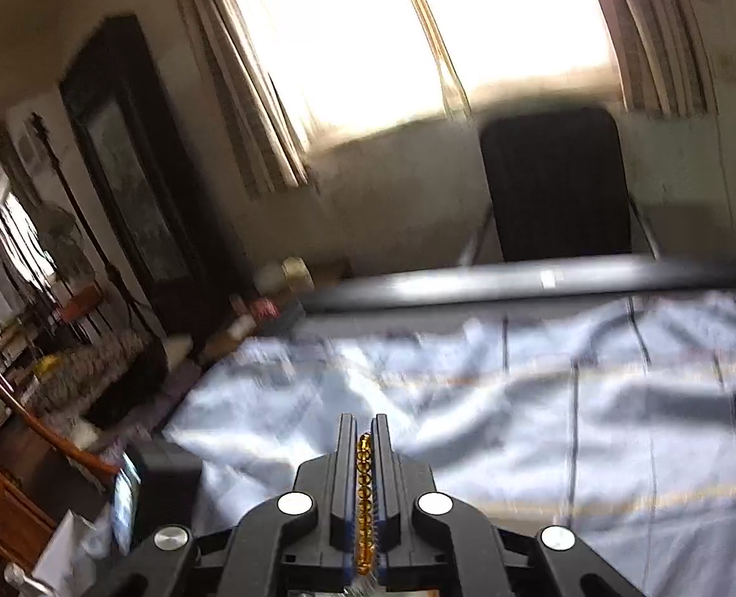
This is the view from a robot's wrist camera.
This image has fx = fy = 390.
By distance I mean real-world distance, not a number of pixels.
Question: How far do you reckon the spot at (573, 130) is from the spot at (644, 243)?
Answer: 407 millimetres

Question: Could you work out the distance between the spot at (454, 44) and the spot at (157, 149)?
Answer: 1168 millimetres

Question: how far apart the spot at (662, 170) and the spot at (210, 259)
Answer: 1722 millimetres

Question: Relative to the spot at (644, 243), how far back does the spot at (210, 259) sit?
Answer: 600 millimetres

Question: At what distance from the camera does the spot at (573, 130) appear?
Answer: 931 millimetres

